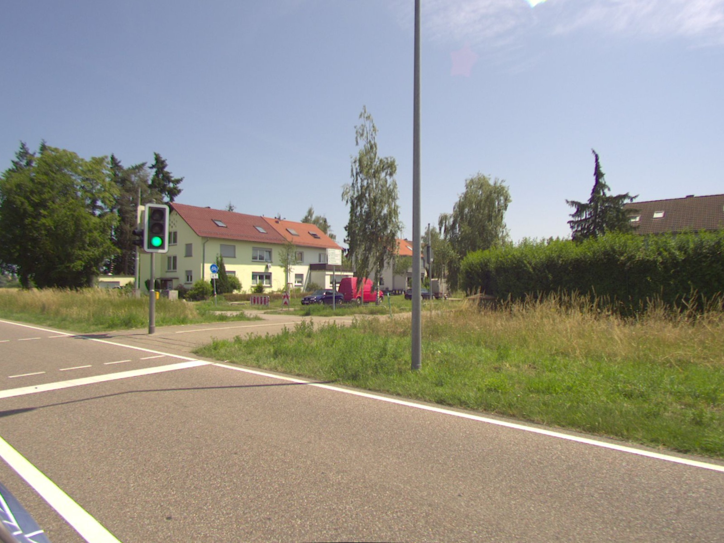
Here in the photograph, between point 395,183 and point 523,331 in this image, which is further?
point 395,183

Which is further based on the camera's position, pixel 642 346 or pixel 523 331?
pixel 523 331

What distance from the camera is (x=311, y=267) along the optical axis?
5800cm

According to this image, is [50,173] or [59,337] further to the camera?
[50,173]

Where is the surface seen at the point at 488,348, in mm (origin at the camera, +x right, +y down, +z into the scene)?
(2611, 1553, 9409)

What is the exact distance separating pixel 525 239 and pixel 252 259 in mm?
36337

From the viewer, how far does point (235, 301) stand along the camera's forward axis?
42549 millimetres

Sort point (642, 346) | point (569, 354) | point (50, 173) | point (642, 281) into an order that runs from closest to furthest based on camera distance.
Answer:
point (642, 346) → point (569, 354) → point (642, 281) → point (50, 173)

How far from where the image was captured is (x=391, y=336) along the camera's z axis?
32.7 ft

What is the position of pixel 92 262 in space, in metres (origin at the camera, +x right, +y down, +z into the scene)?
(-30.21, -0.98, 50.21)

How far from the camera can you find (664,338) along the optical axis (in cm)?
757

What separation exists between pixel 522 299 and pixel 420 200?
13.6 metres

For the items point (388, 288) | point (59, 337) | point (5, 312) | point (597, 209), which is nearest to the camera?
point (59, 337)

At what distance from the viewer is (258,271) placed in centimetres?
5100

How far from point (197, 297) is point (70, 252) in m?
17.9

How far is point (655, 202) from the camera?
44462 mm

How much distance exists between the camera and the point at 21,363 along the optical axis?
28.2 feet

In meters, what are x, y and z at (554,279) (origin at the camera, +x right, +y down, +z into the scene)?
(7.35, 0.31, 17.37)

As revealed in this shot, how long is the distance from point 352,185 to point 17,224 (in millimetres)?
46131

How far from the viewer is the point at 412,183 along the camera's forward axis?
6.95m

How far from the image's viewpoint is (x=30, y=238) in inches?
2017

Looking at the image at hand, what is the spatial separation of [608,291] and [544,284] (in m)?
2.22

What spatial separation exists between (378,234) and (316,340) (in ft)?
52.8
